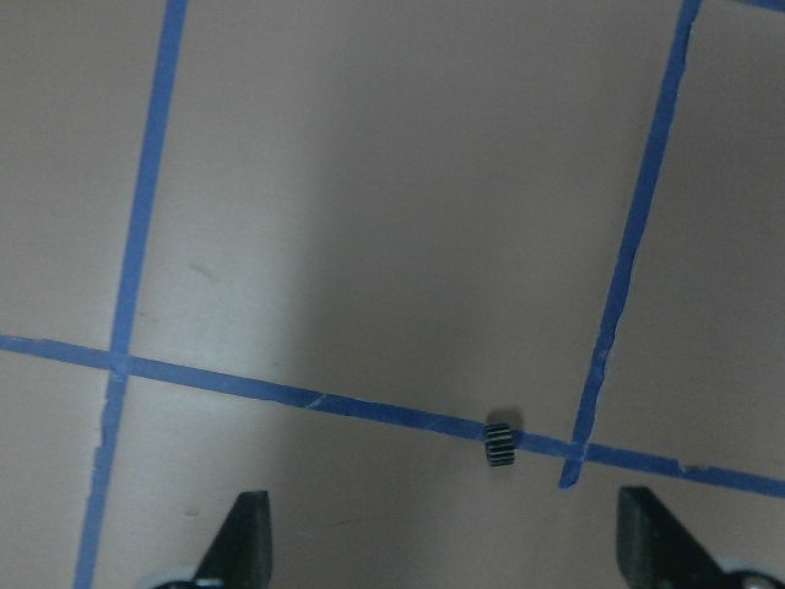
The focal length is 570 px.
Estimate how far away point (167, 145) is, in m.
0.282
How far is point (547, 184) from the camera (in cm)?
28.5
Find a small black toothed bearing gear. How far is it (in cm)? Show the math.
Pixel: (499, 448)
Edge pixels: (497, 424), (501, 466)
Apparent size = √((501 − 497)² + (466 − 424)²) = 42 px
True size ≈ 2.2 cm
Distance = focal length × true size ÷ apparent size = 570 × 2.2 ÷ 42 = 29.9 cm
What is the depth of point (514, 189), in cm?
28.6
